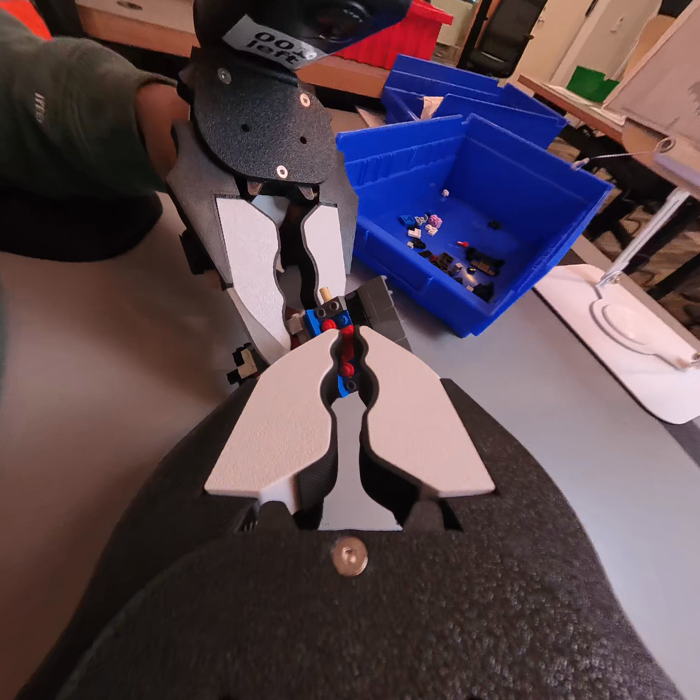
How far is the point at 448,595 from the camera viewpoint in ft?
0.148

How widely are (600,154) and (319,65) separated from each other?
5.245 feet

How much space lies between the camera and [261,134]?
0.140 metres

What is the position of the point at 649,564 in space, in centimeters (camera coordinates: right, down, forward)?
(20.6, 14.8, 20.2)

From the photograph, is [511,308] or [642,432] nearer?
[642,432]

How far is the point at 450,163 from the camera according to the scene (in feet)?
1.469

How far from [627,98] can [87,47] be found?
0.471 m

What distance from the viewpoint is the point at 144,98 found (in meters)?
0.176

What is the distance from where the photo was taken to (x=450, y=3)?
162.03 inches

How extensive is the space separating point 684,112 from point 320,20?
0.364m

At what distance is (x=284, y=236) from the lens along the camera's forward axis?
0.576 feet

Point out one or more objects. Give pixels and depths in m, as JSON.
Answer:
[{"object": "white flat stand", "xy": [625, 333], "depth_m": 0.344}, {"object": "blue brick", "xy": [342, 320], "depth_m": 0.148}, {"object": "blue bin", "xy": [492, 182], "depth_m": 0.434}]

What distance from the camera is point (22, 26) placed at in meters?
0.197

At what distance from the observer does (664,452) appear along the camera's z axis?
0.870 feet

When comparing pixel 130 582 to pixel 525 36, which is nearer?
pixel 130 582

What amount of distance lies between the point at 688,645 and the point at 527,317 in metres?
0.271

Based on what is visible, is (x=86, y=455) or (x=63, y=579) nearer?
(x=63, y=579)

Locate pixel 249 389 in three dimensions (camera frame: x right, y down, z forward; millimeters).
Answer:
(-31, 12, 91)
